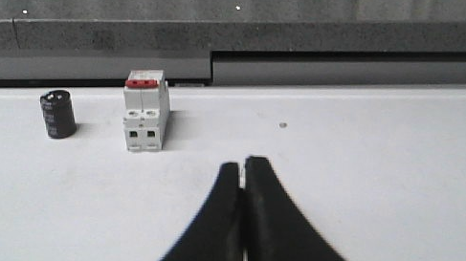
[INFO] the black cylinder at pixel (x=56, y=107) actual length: 5 centimeters
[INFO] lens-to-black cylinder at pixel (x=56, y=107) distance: 49 centimeters
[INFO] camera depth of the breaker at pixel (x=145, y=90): 47 centimeters
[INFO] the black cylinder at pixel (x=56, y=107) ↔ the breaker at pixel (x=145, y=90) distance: 10 centimeters
